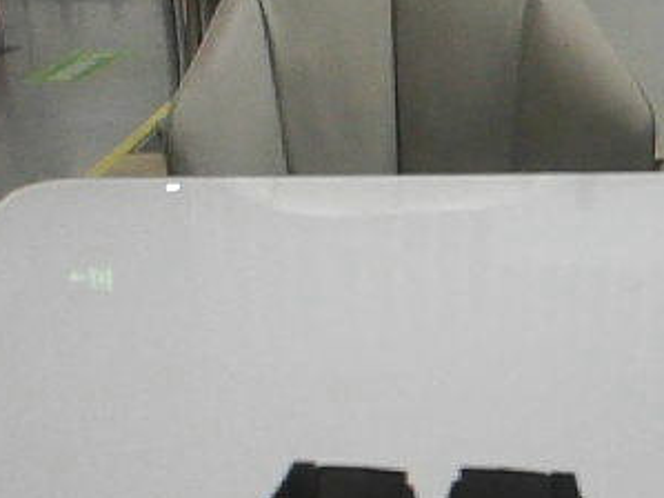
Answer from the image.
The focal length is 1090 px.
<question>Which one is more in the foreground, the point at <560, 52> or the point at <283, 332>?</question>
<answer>The point at <283, 332></answer>
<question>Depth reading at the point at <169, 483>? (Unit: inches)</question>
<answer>19.4 inches</answer>
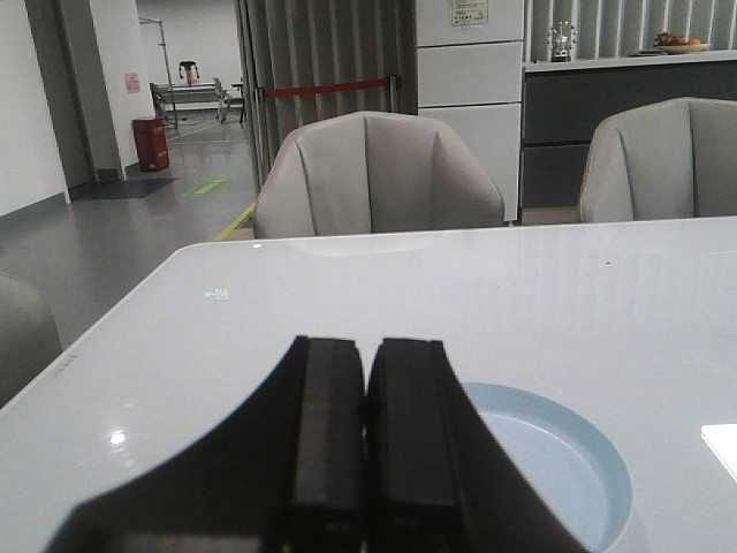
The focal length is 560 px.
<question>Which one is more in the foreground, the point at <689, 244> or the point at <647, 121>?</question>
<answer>The point at <689, 244></answer>
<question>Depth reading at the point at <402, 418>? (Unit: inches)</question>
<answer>3.4 inches</answer>
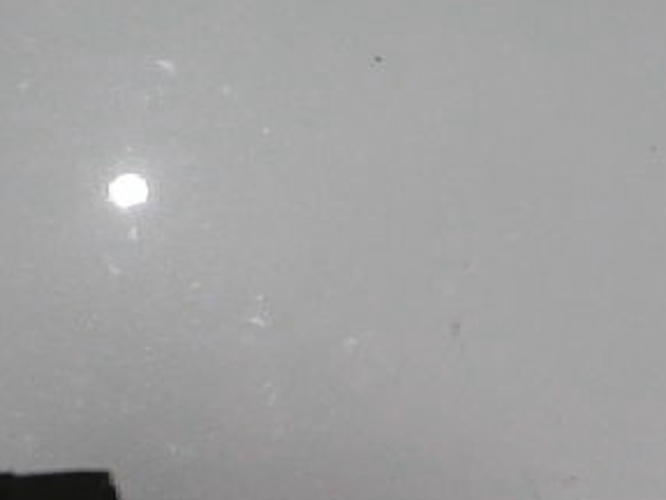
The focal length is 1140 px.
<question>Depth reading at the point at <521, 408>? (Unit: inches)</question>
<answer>14.5 inches</answer>
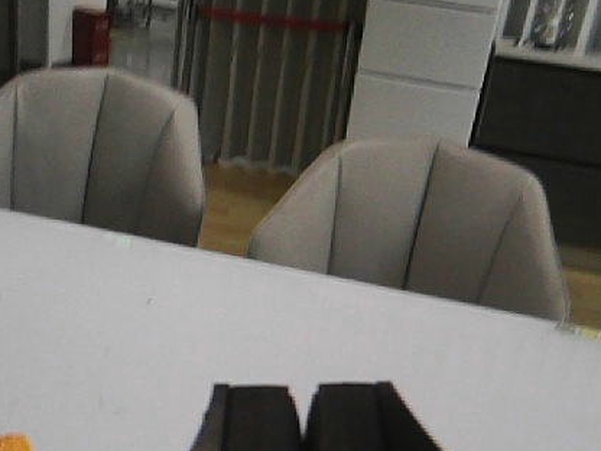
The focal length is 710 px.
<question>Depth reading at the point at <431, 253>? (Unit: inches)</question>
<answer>44.2 inches</answer>
